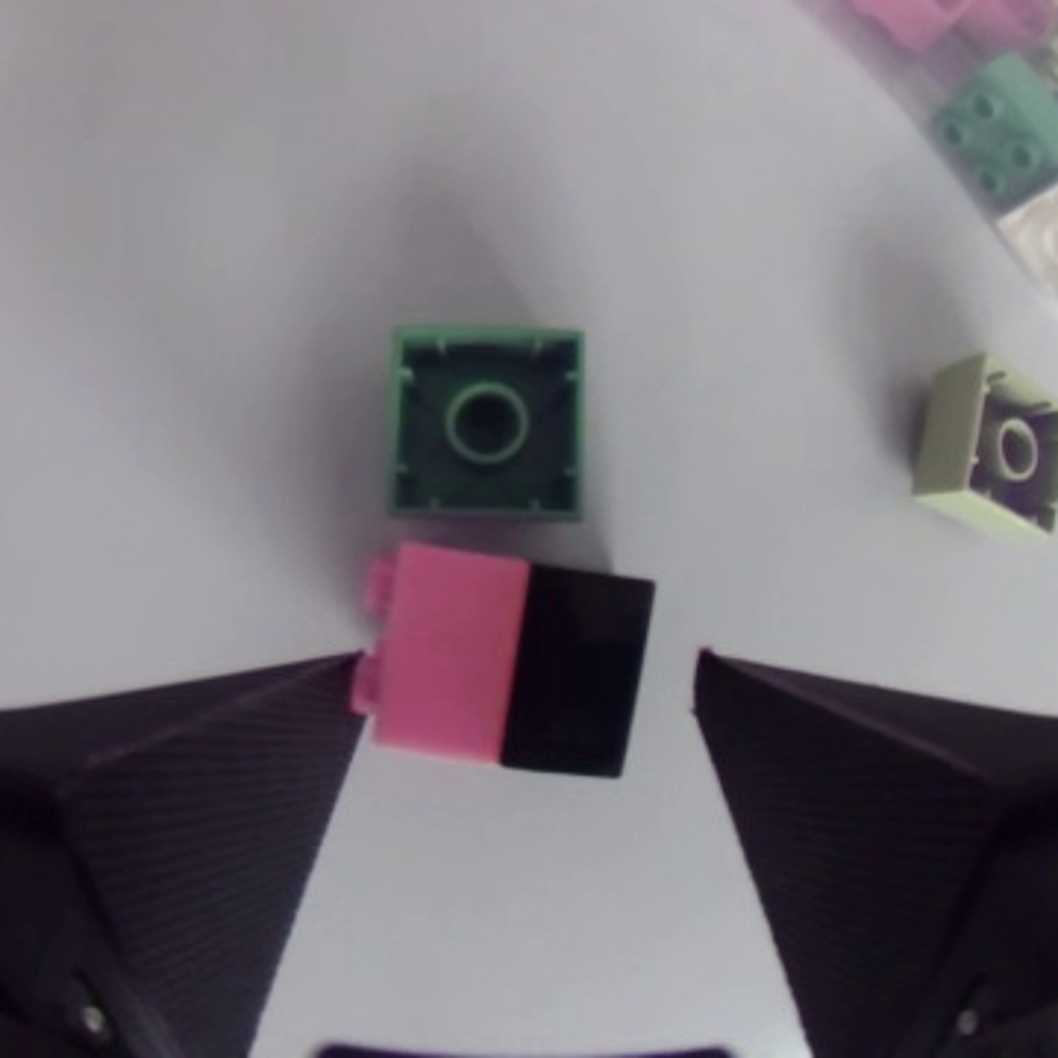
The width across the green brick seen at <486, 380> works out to 3 cm.
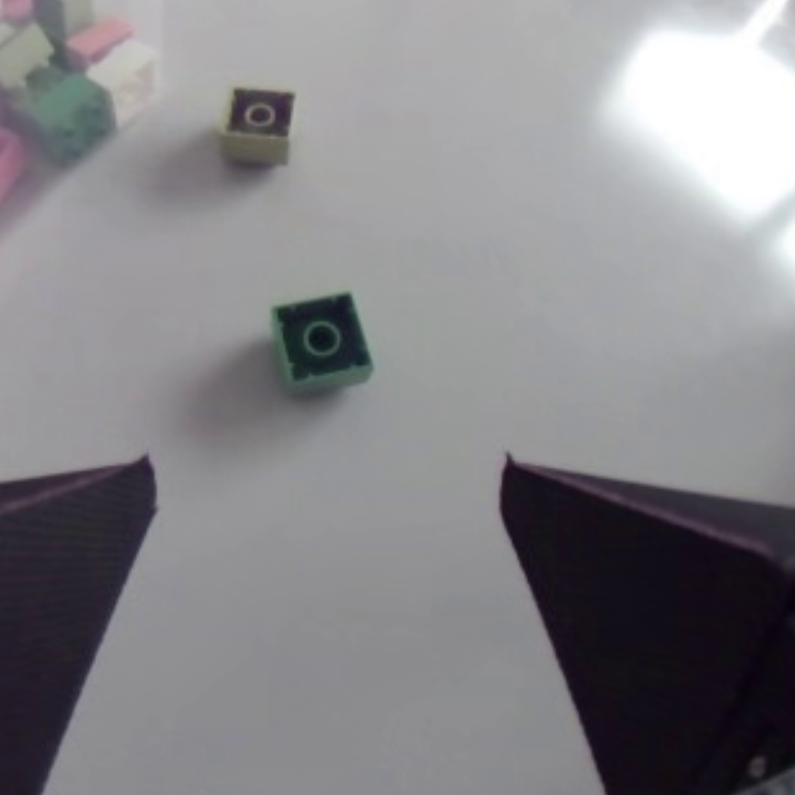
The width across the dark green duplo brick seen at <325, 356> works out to 3 cm.
